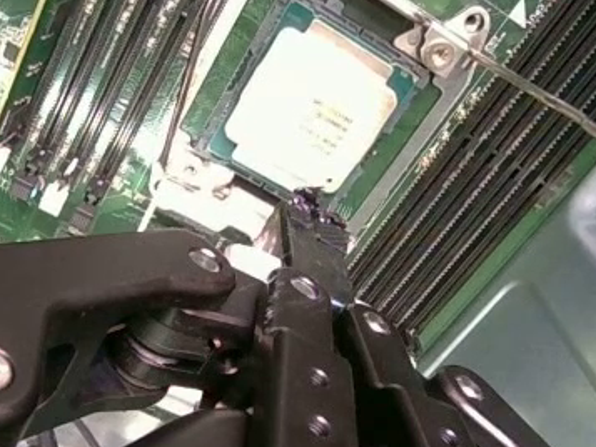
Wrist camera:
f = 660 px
### Please compare the thin locking lever at (526, 85) and pixel (388, 422) and say which is nearer to the camera.
1) the thin locking lever at (526, 85) 2) pixel (388, 422)
2)

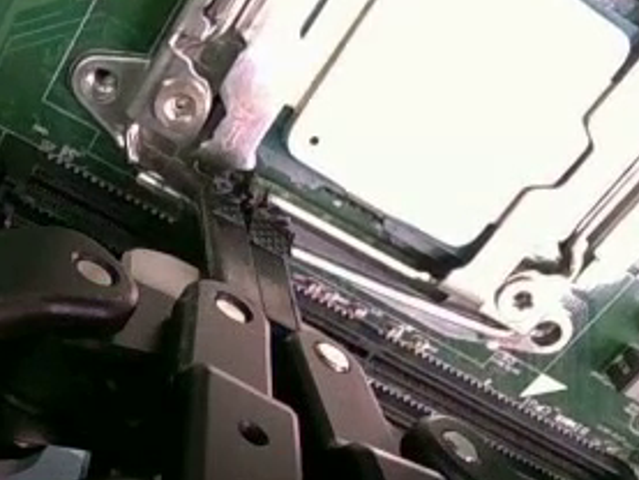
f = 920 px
### Please compare pixel (418, 308) and pixel (321, 111) and say which is nearer to the camera.
1) pixel (321, 111) 2) pixel (418, 308)
1)

